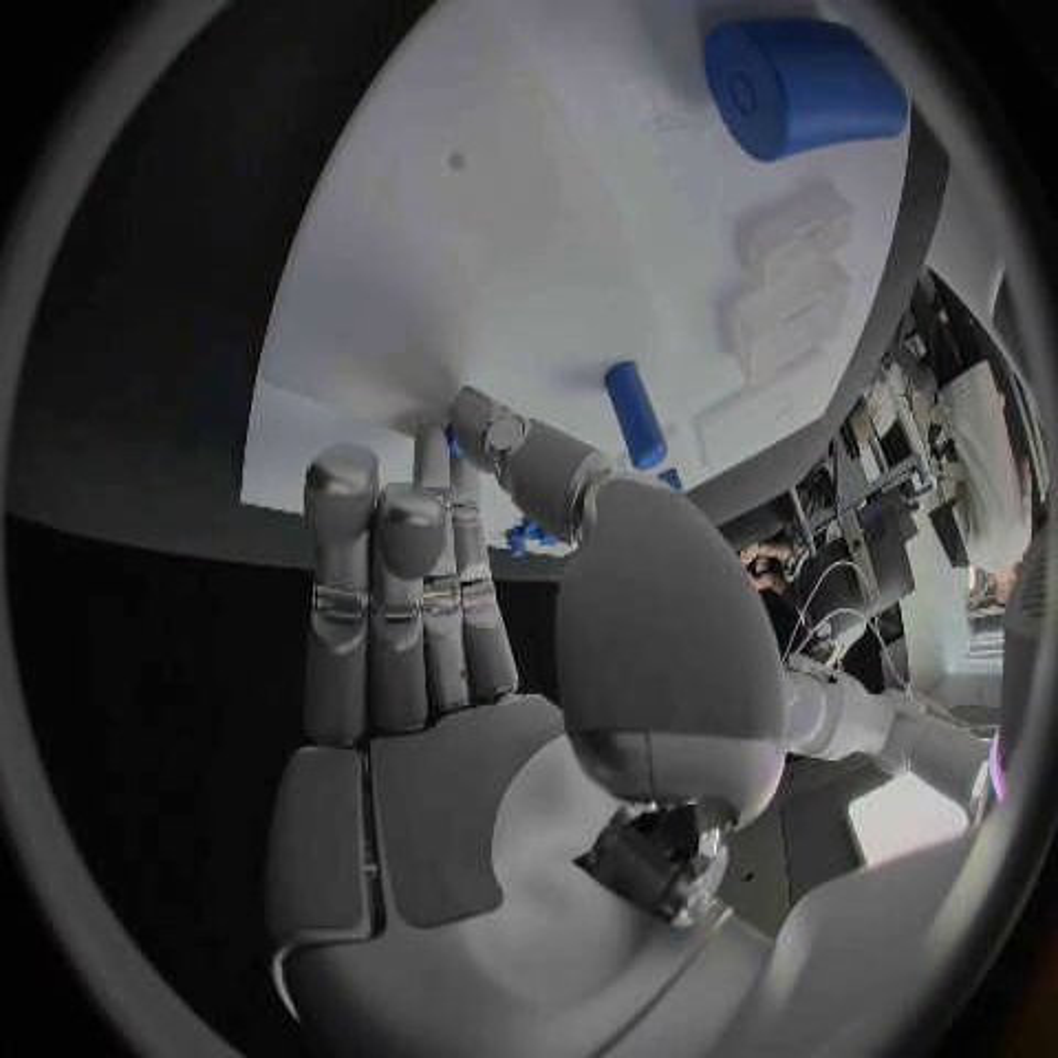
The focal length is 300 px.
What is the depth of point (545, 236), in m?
0.08
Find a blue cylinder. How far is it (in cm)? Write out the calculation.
Location: (644, 441)
Edges: (619, 363), (653, 466)
Size in the image = sqrt((653 - 619)^2 + (466 - 363)^2) = 108 px
Physical size ≈ 4.1 cm
Distance from the camera = focal length * physical size / size in the image = 300 * 4.1 / 108 = 11.4 cm
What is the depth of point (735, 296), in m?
0.10
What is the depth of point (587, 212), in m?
0.07
